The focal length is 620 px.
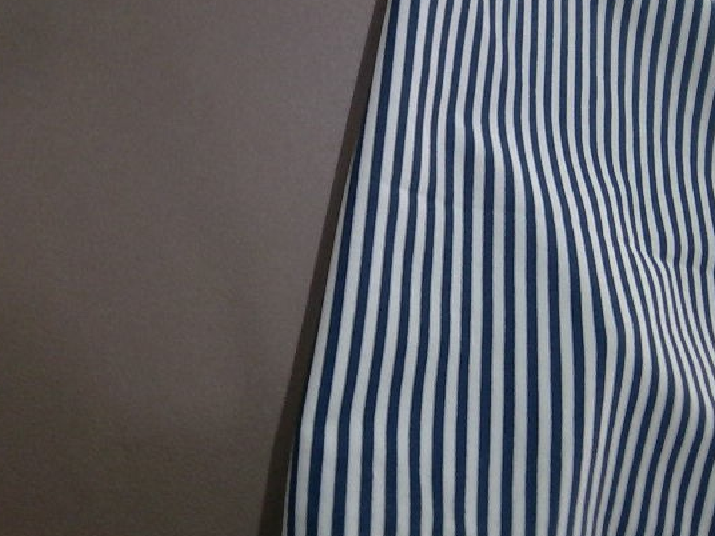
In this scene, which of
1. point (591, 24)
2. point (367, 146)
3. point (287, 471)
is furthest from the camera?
point (591, 24)

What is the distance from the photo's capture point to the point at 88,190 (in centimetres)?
15.5

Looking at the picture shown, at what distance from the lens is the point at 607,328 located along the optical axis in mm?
188

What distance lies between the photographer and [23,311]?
5.68 inches

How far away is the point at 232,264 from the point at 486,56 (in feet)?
0.35

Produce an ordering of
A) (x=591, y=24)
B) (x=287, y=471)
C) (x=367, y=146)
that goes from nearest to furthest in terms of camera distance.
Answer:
(x=287, y=471), (x=367, y=146), (x=591, y=24)

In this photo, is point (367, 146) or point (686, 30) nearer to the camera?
point (367, 146)

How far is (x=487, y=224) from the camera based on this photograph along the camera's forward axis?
7.33 inches

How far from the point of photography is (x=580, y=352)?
0.18 m

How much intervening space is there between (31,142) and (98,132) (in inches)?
0.62

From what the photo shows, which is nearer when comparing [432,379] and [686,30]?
[432,379]

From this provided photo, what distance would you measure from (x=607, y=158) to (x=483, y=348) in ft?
0.28

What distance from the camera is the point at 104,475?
144mm

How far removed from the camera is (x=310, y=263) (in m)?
0.17

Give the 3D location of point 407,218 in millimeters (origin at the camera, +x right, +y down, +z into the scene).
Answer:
(14, -14, 180)

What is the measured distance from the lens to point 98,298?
0.15m

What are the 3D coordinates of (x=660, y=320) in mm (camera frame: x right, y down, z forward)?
(96, 17, 199)

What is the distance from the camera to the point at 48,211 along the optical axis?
0.15 metres

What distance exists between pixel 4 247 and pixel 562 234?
154mm

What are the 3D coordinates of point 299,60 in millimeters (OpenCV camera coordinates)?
(-17, -61, 182)

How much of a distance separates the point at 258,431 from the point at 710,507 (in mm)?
142

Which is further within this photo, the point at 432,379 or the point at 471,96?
the point at 471,96

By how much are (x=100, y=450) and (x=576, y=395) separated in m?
0.13
